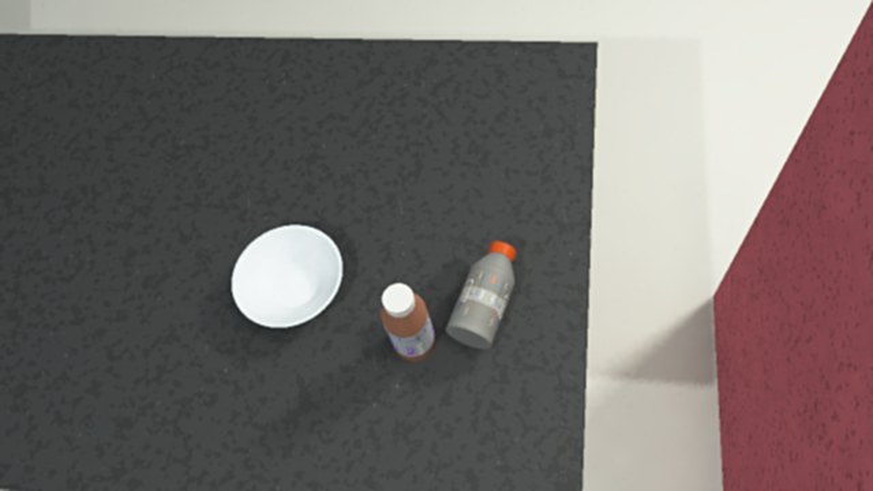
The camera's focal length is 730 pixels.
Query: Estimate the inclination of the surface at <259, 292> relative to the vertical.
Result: 51 degrees
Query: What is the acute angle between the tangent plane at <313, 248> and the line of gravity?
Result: 49 degrees
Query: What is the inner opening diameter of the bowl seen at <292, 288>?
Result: 123 mm
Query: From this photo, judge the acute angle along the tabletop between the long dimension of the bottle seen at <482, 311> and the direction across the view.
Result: 68 degrees
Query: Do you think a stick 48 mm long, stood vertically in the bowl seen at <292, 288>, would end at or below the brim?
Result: no
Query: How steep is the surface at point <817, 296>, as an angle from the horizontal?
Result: 90 degrees
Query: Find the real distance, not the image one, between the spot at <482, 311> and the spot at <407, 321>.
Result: 91 mm
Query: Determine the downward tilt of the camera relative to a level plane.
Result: 61 degrees
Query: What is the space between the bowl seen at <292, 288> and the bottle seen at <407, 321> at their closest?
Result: 75 mm
